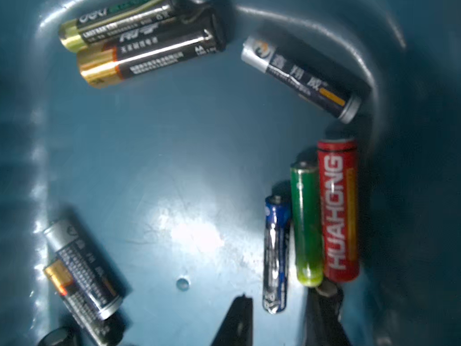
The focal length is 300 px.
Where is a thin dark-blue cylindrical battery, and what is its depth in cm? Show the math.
Position in the image: (276, 254)
Edges: (274, 313), (278, 195)
Span in the image = √((278 - 274)² + (313 - 195)²) = 118 px
True span ≈ 4.5 cm
Distance = focal length · true span / span in the image = 300 · 4.5 / 118 = 11.4 cm
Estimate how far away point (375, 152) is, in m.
0.106
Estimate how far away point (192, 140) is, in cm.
11.4
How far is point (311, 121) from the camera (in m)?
0.108
